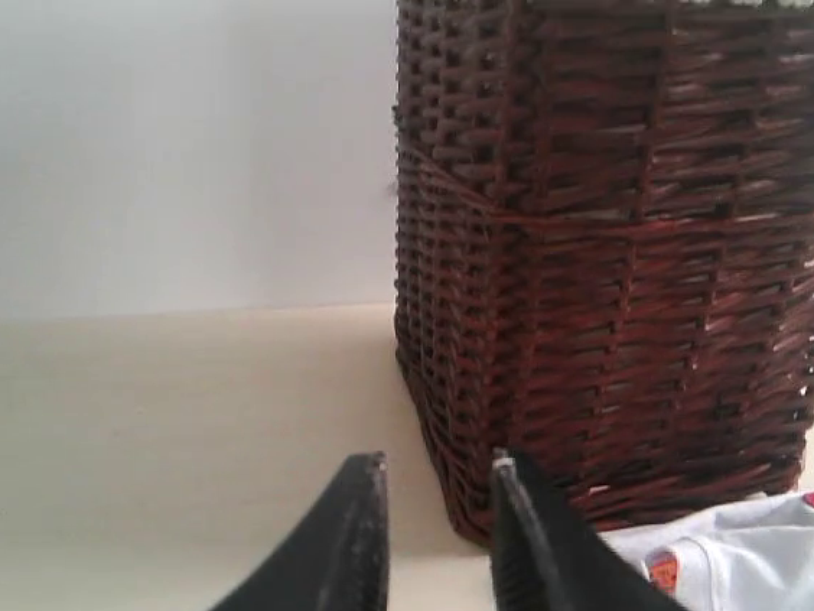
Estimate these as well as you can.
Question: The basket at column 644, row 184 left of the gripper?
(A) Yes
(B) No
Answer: (B) No

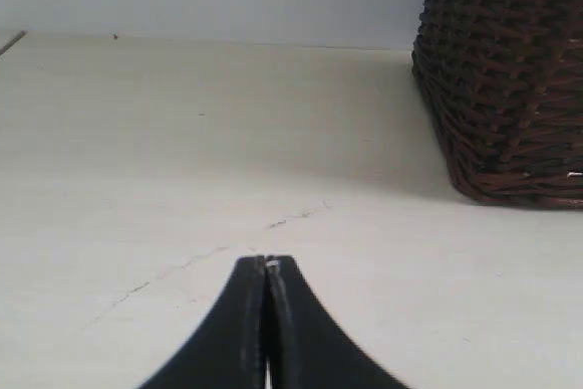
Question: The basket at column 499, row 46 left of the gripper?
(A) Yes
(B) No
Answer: (B) No

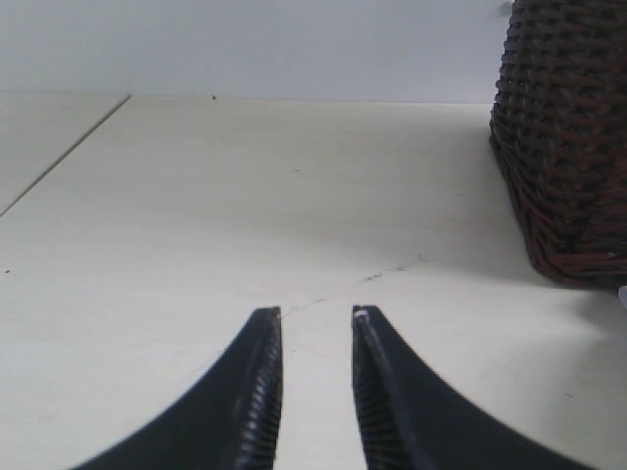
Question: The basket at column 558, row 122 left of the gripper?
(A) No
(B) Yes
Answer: (A) No

